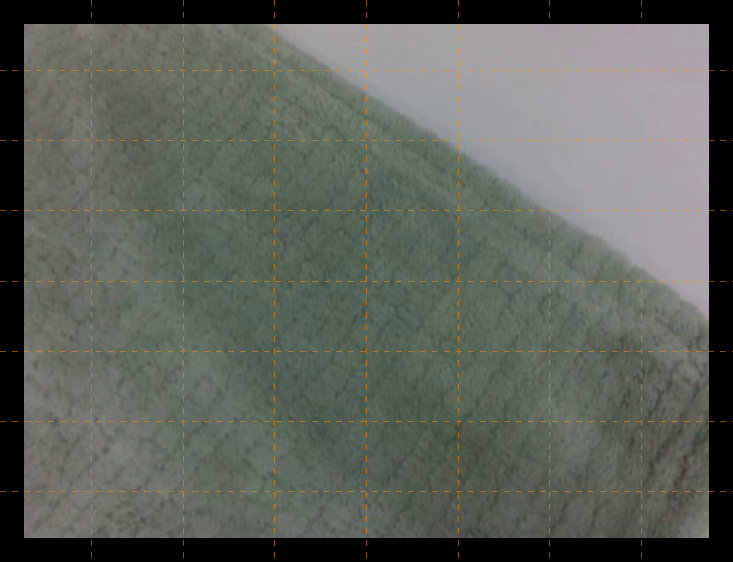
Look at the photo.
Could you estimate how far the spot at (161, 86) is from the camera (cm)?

25.2

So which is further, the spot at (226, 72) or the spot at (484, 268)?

spot at (226, 72)

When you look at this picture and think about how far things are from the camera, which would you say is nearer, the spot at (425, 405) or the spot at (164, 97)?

spot at (425, 405)

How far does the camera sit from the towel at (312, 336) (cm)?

21.1

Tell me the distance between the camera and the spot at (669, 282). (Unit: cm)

21.6

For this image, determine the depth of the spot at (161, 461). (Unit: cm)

19.8

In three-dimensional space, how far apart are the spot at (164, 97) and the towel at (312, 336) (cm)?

11.3

